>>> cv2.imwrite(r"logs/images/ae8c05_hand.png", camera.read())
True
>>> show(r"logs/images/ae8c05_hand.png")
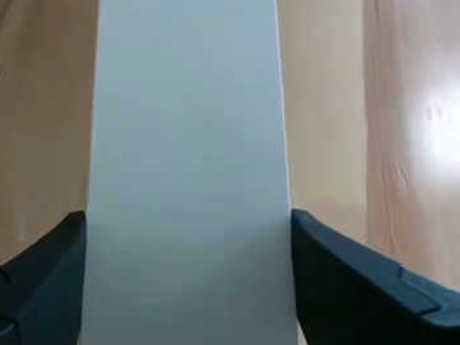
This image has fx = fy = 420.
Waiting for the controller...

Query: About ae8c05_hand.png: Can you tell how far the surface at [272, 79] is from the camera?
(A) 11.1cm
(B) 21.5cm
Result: (A)
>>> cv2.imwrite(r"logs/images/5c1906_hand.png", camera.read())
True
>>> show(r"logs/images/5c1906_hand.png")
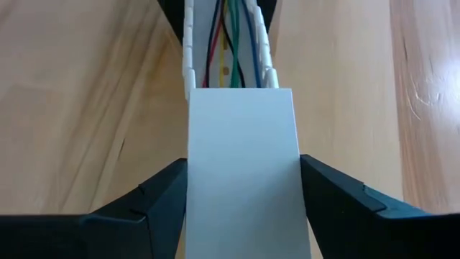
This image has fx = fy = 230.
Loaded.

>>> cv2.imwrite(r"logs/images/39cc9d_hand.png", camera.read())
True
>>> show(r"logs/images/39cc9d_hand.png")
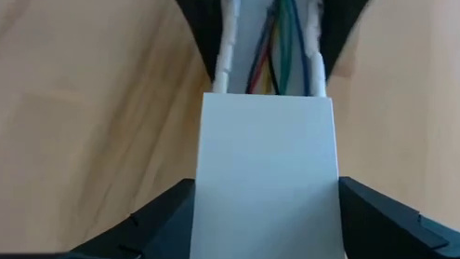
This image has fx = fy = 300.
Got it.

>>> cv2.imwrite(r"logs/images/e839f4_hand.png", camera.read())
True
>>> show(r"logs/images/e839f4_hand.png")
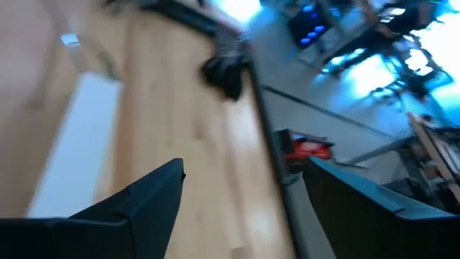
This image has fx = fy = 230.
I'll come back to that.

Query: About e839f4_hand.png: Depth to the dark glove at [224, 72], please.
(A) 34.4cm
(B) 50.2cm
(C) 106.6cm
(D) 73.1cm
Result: (B)
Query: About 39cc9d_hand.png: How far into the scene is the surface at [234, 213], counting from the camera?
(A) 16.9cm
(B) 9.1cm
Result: (B)
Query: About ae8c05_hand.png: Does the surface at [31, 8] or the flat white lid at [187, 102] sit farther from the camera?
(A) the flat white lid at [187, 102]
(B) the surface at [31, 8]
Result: (B)
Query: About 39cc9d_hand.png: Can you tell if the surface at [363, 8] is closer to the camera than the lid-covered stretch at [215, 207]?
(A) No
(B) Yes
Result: (A)
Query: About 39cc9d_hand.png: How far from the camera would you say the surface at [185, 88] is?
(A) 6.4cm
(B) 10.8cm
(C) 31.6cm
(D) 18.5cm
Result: (D)
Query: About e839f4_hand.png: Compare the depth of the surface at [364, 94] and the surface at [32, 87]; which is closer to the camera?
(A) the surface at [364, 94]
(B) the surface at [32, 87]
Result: (B)
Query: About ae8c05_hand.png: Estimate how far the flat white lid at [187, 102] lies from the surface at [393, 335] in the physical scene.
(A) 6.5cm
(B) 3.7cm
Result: (A)
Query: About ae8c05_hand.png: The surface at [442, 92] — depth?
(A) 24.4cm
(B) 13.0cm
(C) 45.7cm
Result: (A)
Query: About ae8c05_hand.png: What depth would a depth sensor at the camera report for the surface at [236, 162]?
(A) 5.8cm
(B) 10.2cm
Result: (B)
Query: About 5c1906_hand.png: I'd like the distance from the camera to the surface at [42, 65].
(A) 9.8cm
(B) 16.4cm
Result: (B)
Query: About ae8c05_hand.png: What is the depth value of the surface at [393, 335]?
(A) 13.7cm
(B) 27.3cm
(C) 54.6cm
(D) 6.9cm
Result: (D)
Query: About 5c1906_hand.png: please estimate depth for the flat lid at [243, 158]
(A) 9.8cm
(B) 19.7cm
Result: (A)
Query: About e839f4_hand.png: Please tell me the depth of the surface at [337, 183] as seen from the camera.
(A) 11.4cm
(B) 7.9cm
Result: (B)
